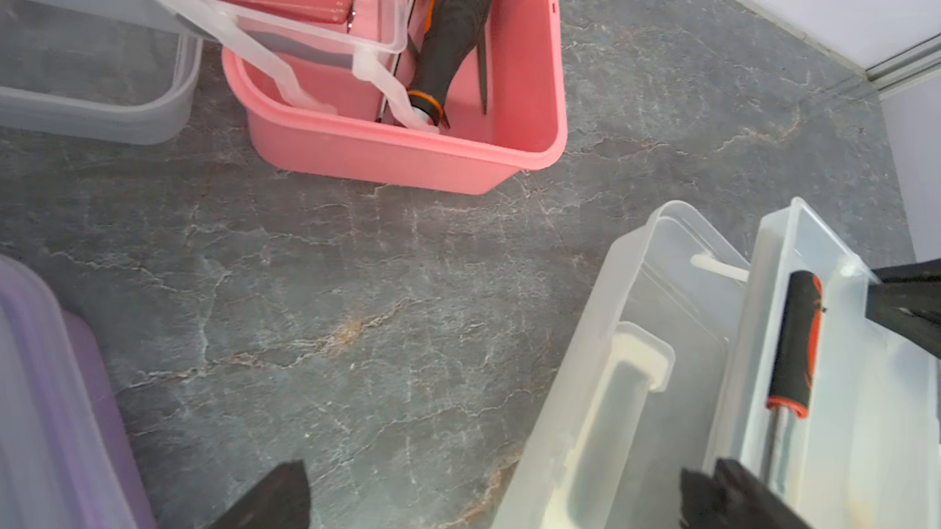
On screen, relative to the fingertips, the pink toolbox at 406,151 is higher.
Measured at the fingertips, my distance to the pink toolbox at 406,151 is 15.0 cm.
